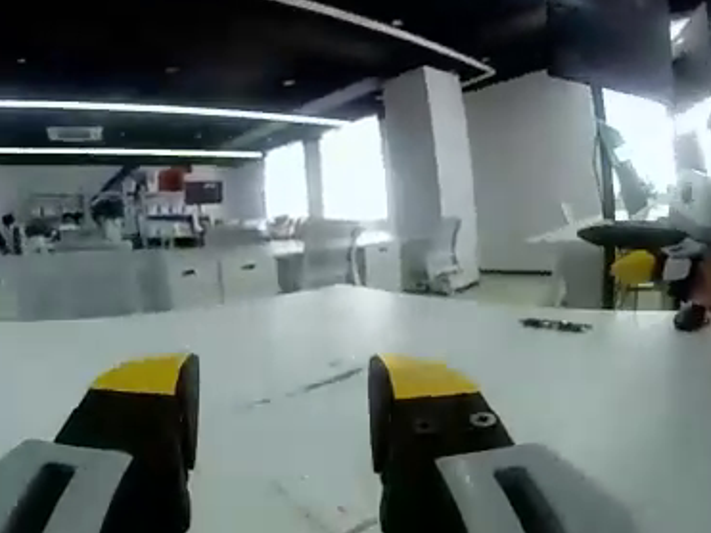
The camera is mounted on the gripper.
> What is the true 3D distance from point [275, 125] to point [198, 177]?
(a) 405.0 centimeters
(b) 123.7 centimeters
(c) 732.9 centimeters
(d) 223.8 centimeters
b
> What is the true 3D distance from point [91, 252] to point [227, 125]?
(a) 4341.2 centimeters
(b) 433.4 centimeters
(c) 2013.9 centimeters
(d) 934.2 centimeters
b
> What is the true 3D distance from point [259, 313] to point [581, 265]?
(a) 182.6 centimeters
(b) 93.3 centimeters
a
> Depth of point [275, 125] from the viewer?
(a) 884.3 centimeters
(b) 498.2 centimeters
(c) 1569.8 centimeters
b
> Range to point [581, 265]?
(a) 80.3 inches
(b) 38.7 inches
a
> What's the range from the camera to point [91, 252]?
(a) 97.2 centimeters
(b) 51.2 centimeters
a
